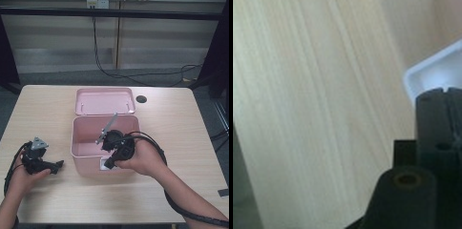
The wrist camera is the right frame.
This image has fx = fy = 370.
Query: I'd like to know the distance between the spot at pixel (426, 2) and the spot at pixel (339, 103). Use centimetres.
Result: 8.0 cm
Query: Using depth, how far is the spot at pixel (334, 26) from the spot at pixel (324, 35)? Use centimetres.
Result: 0.8 cm
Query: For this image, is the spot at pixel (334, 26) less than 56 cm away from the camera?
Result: yes
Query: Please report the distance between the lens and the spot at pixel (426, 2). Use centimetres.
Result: 21.4 cm
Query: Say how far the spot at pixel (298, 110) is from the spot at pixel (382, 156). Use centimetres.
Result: 6.0 cm
